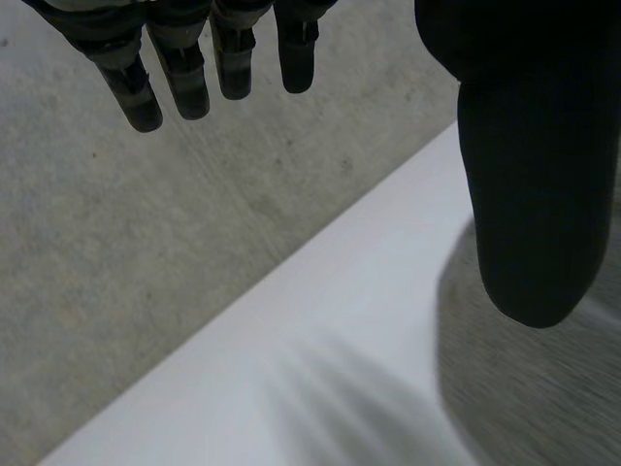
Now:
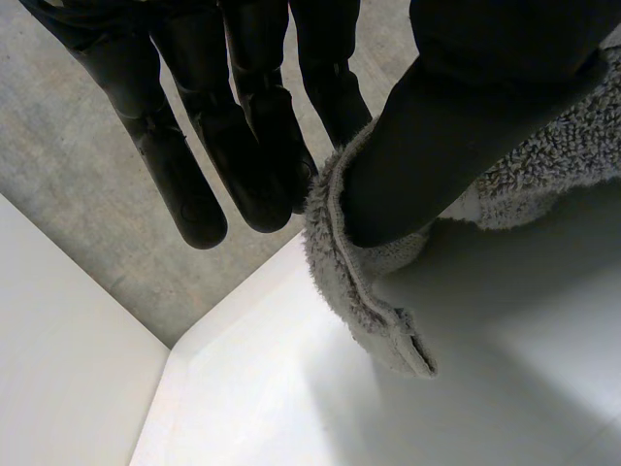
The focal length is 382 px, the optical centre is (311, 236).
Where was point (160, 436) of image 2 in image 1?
out of view
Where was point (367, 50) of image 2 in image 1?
[235, 189]
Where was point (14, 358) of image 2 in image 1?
out of view
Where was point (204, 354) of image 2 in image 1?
out of view
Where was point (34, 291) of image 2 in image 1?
out of view
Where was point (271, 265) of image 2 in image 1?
[118, 412]
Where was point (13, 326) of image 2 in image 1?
out of view
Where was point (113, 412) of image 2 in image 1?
out of view
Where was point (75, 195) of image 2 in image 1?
out of view
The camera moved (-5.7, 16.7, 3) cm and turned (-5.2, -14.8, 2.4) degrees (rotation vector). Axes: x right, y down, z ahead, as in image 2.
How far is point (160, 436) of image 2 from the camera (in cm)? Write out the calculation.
In image 1: out of view, so can't triangulate
Depth by eye ≈ 37.3 cm
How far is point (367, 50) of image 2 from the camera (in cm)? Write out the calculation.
In image 1: (235, 189)
Lens distortion: small
With the camera's turn undone = (235, 189) rotated by (5.2, 14.8, -2.4) degrees = (332, 155)
Parallax in y = 155 − 50 = 105 px
Pixels from centre = 155 − 236 = -81 px
Depth = (focal length × move down − pixels from centre × move ahead) / parallax = (382 × 16.7 − (-81) × 3) / 105 = (6379.4 − (-243)) / 105 = 6622.4 / 105 = 63.1 cm
